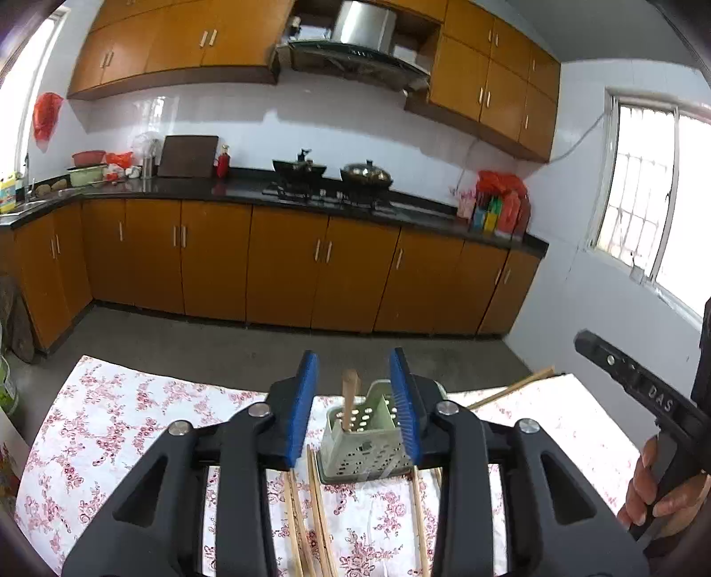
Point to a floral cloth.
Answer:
(133,422)

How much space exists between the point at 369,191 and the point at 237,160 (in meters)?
0.895

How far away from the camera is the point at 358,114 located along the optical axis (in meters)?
1.542

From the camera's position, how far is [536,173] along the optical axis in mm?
1675

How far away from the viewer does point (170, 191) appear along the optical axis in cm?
107.4

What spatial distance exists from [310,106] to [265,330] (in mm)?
1432

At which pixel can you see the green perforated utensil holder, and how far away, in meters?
[369, 448], 0.246 meters

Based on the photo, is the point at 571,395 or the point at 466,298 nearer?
the point at 571,395

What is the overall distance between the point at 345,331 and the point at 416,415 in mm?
1633

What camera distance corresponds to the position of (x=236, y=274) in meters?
1.315

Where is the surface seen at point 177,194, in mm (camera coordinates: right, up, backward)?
(-859, 455, -1068)

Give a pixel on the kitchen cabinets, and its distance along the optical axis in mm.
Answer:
(285, 275), 1373 mm

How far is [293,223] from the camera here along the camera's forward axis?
1261mm

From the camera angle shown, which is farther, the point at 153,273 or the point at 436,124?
the point at 436,124

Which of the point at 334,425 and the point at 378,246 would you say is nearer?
the point at 334,425

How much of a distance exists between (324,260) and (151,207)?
956 mm

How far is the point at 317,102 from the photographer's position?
145.8cm

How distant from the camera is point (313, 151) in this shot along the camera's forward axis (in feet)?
5.270

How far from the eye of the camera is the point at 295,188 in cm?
140.3

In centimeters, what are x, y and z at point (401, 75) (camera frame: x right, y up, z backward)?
(26.9, 121.6, -120.1)
